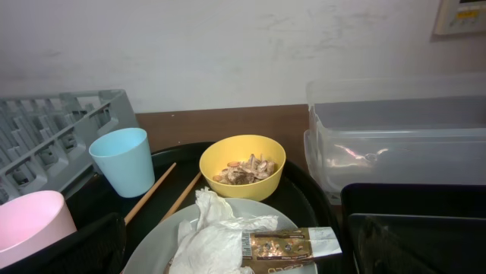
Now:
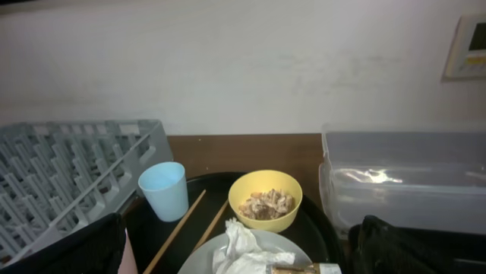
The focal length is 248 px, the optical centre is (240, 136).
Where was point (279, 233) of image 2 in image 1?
[260, 201]
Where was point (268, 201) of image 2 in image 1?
[246, 167]
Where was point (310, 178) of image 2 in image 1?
[294, 147]
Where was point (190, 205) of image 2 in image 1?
[156, 180]
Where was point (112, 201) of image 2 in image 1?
[59, 175]
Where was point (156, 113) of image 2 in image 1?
[122, 87]
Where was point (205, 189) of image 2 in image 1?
[175, 163]
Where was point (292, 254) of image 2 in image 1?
[275, 217]
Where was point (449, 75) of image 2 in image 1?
[440, 33]
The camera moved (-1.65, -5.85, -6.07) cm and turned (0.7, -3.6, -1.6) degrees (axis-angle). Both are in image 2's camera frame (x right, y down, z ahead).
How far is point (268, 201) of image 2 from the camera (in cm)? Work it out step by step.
In image 1: (246, 167)
Lens distortion: small
Without the rotation = (246, 167) rotated by (-0.7, 3.6, 1.6) degrees = (261, 171)
Disparity in y = 171 - 201 = -30 px
Pixels from centre = 171 - 136 = 35 px
Depth = (focal length · move down - pixels from centre · move ahead) / disparity = (248 · (-5.85) - 35 · (-6.07)) / (-30) = (-1450.8 - (-212.45)) / (-30) = -1238.35 / (-30) = 41.3 cm
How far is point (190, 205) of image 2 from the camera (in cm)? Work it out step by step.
In image 1: (156, 180)
Lens distortion: small
Without the rotation = (156, 180) rotated by (-0.7, 3.6, 1.6) degrees = (172, 180)
Disparity in y = 180 - 205 = -25 px
Pixels from centre = 180 - 136 = 44 px
Depth = (focal length · move down - pixels from centre · move ahead) / disparity = (248 · (-5.85) - 44 · (-6.07)) / (-25) = (-1450.8 - (-267.08)) / (-25) = -1183.72 / (-25) = 47.3 cm
